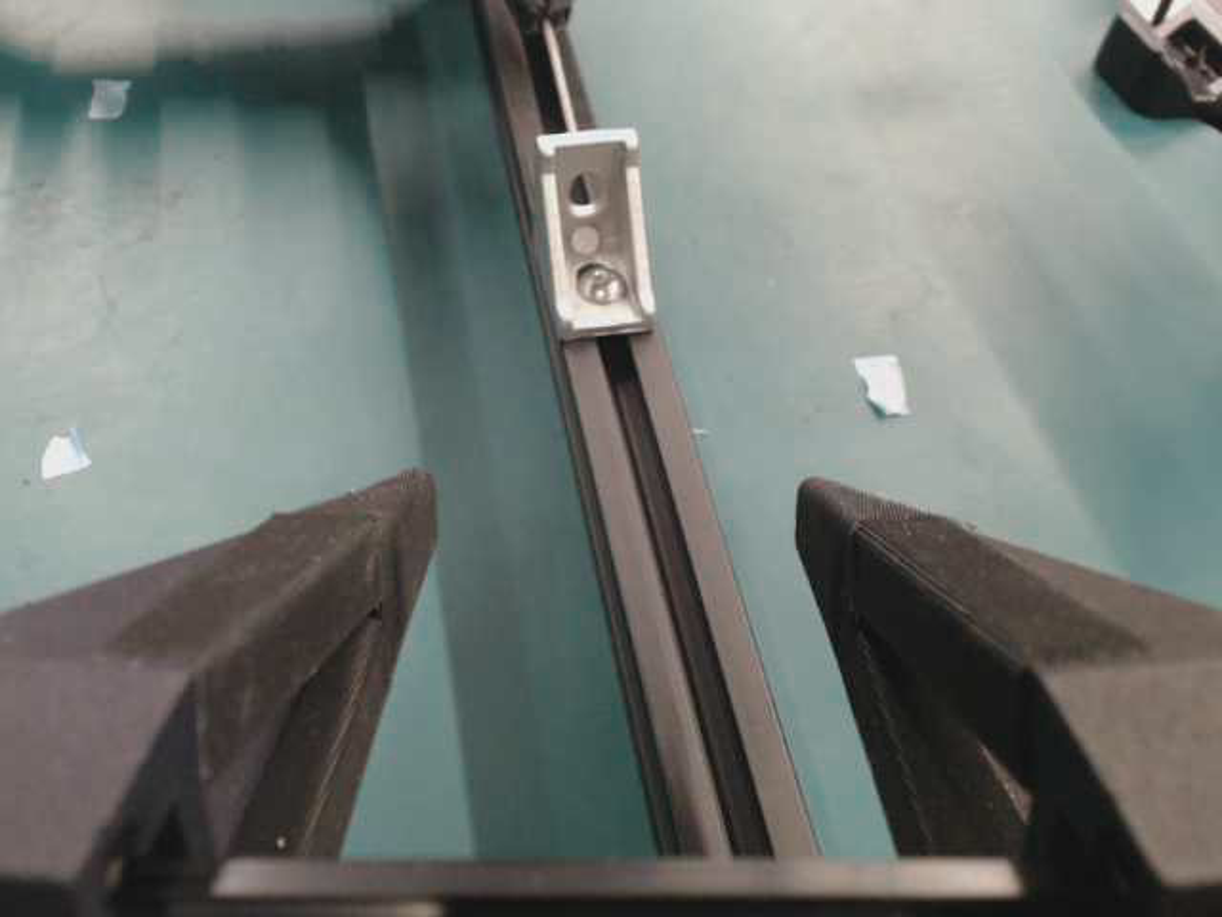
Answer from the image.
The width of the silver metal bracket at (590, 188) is 0.7 inches.
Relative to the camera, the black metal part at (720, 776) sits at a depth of 7.0 inches.
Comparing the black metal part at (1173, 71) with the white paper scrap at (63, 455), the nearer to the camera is the white paper scrap.
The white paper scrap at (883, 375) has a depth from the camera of 11.0 inches.
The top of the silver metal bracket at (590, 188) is 2.5 inches above the tabletop.
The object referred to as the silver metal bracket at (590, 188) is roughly 1.5 inches long.
